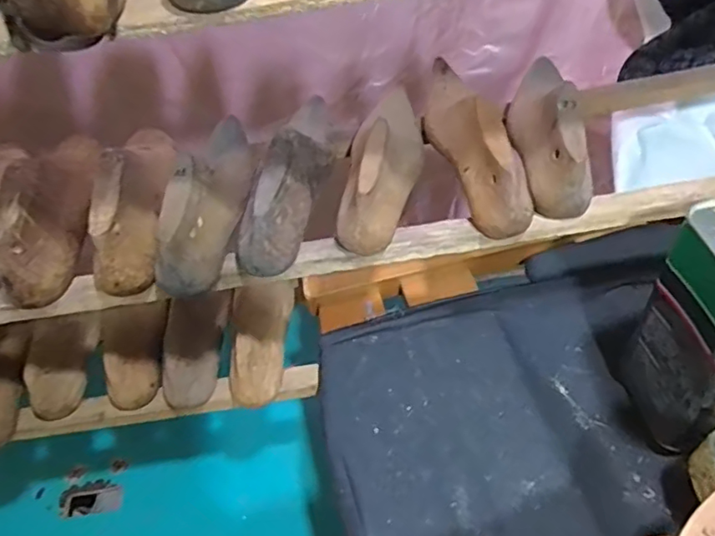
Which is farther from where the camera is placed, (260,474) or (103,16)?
(260,474)

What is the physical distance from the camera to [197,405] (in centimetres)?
63.1

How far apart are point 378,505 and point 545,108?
407 millimetres

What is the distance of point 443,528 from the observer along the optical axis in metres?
0.51

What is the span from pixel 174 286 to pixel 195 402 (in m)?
0.22

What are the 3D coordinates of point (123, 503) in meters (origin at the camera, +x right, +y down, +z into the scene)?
(-0.352, 0.355, 0.838)

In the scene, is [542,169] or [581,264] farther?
[581,264]

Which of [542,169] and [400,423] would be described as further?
[400,423]

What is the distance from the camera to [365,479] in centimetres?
54.3

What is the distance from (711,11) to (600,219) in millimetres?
415

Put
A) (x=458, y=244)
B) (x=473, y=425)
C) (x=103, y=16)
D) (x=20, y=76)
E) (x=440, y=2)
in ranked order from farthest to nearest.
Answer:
(x=440, y=2) > (x=20, y=76) > (x=473, y=425) > (x=458, y=244) > (x=103, y=16)

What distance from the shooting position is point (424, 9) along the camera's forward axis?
2.712 feet

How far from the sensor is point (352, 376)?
2.018 ft

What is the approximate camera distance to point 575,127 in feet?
1.58

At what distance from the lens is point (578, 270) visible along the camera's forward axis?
666 mm

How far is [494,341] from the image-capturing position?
631 mm

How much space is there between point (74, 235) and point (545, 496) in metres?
0.50

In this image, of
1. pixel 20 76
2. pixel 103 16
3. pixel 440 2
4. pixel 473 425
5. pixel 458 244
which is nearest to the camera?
pixel 103 16

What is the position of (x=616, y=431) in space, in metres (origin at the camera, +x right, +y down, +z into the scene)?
(0.272, 0.172, 0.586)

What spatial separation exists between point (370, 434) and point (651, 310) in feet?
0.96

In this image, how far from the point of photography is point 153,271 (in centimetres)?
46.9

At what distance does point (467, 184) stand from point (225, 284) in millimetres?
236

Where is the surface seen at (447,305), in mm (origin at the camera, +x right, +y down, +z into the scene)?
(106, 45, 658)
